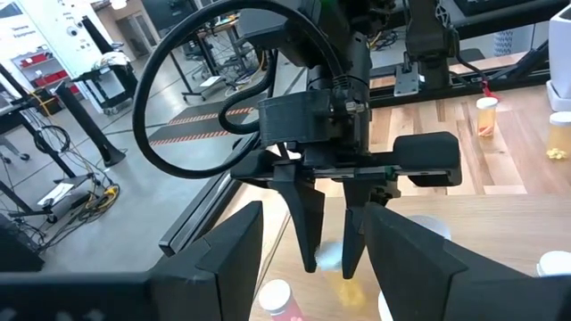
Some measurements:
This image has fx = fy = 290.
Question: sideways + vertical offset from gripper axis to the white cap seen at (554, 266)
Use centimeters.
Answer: right: 15.9 cm, down: 6.8 cm

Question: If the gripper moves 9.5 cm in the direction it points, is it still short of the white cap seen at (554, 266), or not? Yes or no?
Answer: no

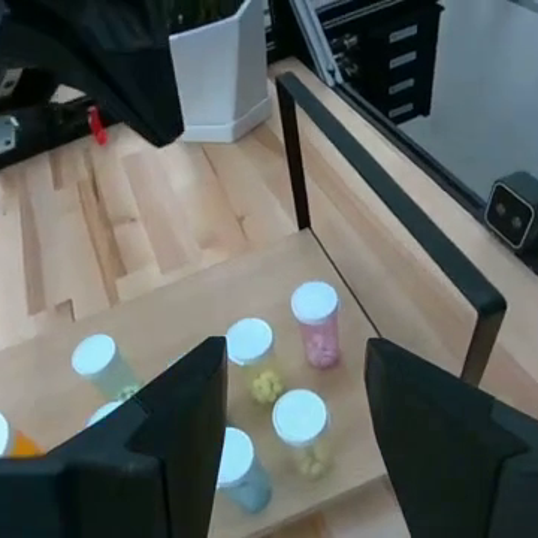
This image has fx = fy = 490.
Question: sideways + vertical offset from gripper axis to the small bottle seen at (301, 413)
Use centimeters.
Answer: right: 1.2 cm, down: 8.7 cm

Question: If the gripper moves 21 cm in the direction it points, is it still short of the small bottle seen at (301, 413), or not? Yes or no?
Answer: no

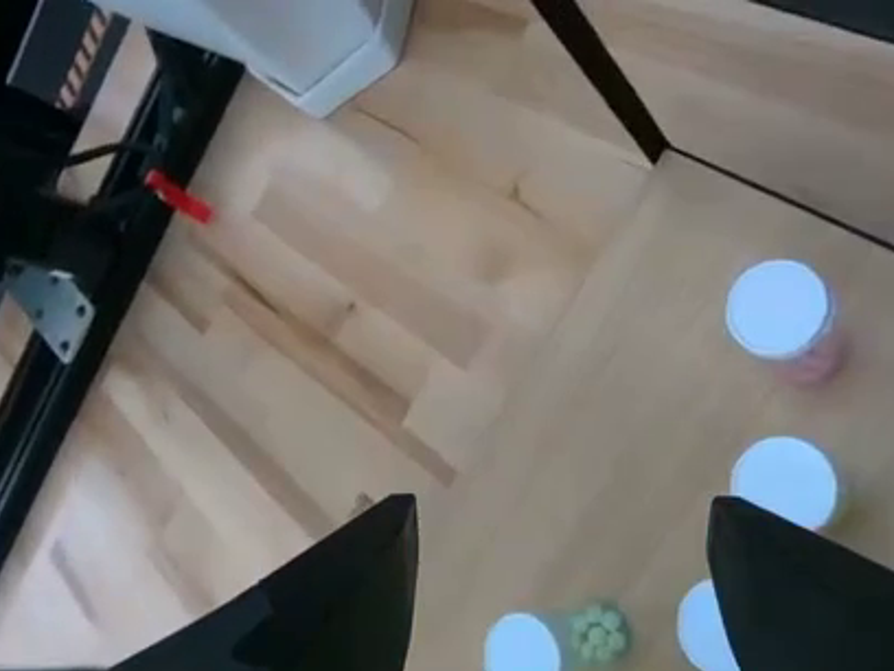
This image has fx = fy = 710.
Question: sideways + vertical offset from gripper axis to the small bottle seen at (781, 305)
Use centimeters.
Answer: right: 6.5 cm, up: 1.5 cm

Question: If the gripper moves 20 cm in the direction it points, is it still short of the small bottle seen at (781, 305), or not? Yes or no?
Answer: no

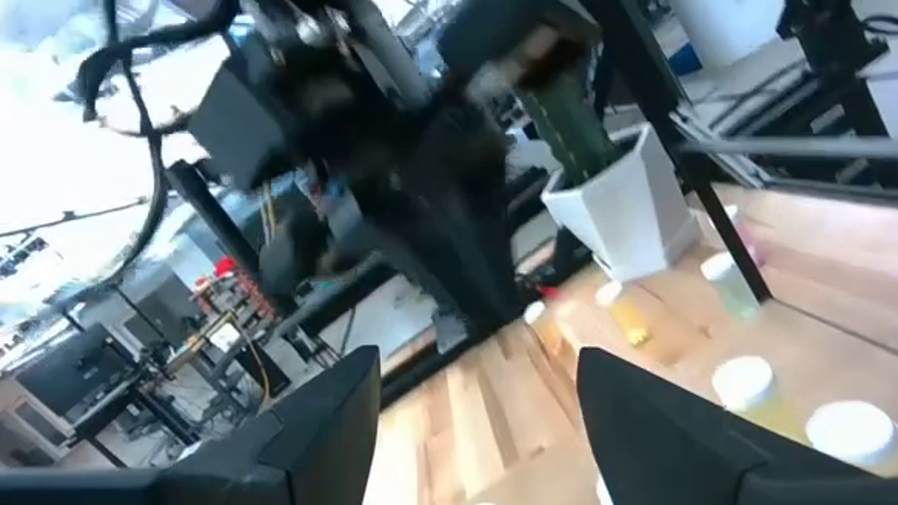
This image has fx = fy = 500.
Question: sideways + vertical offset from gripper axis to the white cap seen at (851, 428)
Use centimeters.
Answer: right: 14.6 cm, down: 6.1 cm

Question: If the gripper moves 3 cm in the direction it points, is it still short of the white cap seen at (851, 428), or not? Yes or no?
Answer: yes

